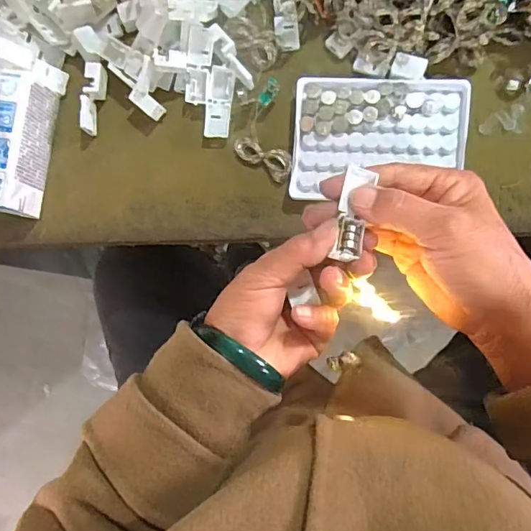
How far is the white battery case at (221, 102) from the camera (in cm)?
36.5
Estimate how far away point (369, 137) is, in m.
0.346
